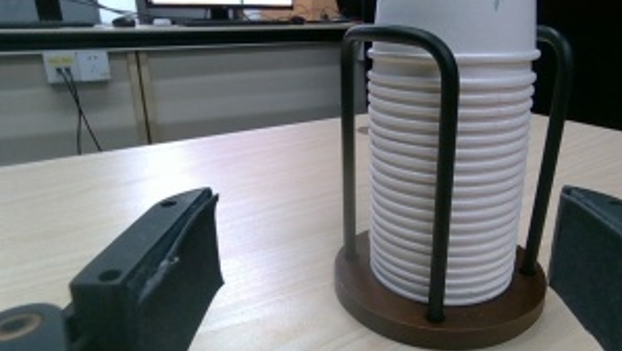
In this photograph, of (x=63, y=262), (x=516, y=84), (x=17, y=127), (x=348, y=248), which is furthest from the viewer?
(x=17, y=127)

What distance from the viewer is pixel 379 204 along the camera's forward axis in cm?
20.9

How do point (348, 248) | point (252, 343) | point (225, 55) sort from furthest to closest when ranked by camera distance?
1. point (225, 55)
2. point (348, 248)
3. point (252, 343)

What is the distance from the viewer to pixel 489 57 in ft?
0.54

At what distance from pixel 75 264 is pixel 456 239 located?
0.21 metres

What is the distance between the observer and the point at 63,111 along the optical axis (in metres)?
1.42

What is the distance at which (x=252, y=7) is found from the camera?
6.232 ft

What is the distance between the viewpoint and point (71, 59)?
4.534 feet

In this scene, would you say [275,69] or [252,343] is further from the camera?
[275,69]

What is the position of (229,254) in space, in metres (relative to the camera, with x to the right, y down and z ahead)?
(-0.048, 0.047, 0.273)

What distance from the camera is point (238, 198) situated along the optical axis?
354mm

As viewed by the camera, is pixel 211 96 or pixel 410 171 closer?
pixel 410 171

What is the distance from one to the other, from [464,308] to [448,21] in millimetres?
121

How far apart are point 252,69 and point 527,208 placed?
58.66 inches

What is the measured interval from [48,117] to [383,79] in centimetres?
146.5

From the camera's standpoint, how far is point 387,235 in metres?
0.21

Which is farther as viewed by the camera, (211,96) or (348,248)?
(211,96)

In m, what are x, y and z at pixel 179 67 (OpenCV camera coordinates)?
(-0.442, -0.367, 1.576)

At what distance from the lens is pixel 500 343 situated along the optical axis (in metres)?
0.19

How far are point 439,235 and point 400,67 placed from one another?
6.9 centimetres

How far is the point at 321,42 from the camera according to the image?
71.50 inches

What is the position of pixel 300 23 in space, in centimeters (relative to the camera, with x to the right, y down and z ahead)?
(-3.7, -58.9, 177.2)

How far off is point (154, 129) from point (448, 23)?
5.043ft
